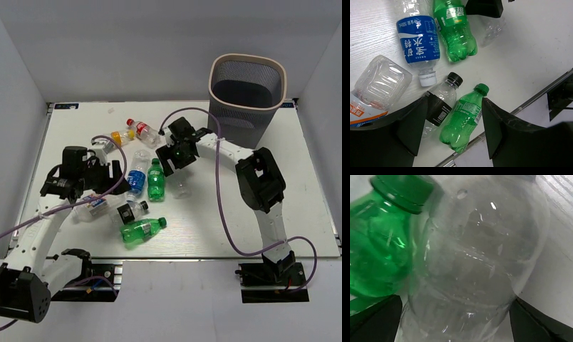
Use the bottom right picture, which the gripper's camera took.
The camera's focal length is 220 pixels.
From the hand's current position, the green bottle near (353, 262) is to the left.
